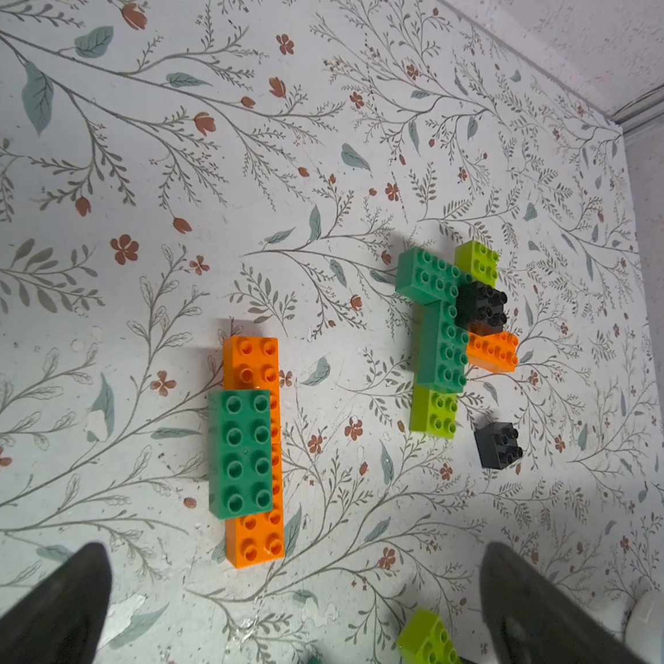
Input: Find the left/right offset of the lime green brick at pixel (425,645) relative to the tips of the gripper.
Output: It comes to 8.9 centimetres right.
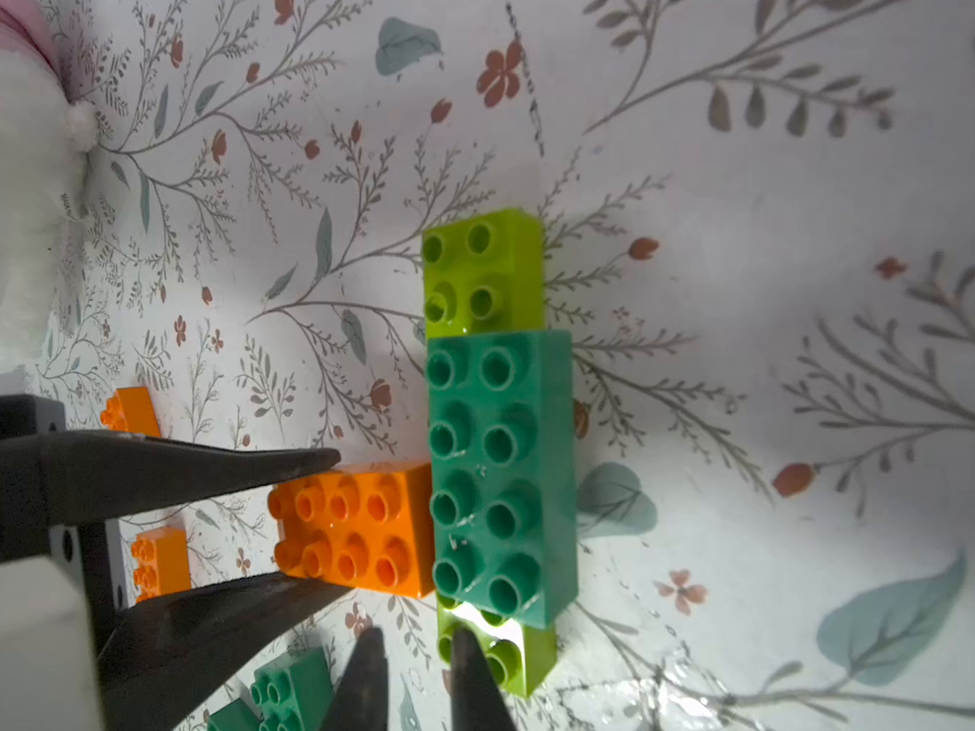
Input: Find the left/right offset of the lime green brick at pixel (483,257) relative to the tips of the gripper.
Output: It comes to 1.6 centimetres right.
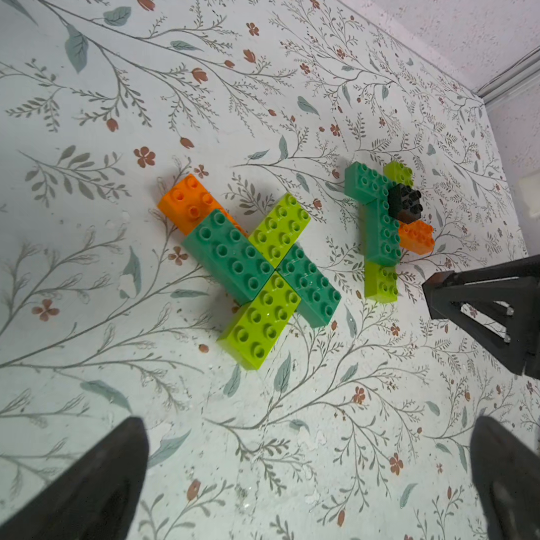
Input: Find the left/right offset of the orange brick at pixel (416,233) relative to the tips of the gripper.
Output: It comes to 12.0 centimetres right.
